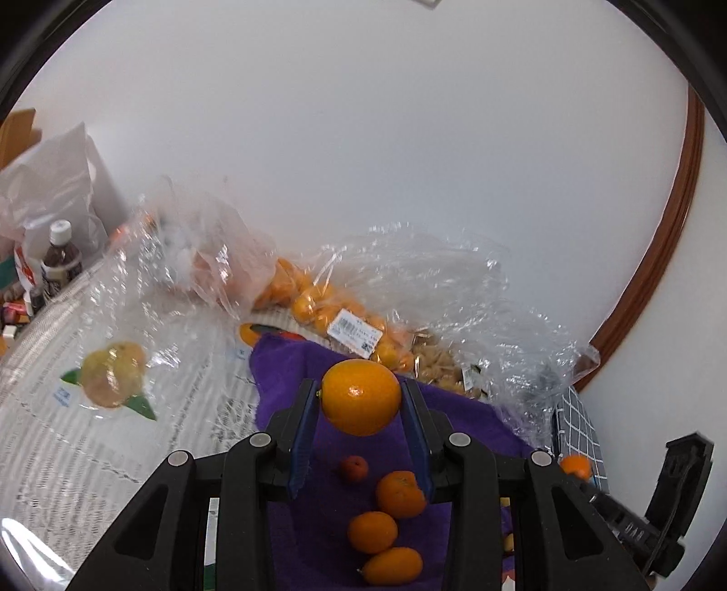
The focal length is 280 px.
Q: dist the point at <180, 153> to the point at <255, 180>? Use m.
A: 0.132
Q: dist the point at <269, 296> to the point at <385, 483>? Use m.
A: 0.233
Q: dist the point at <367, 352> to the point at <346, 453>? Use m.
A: 0.132
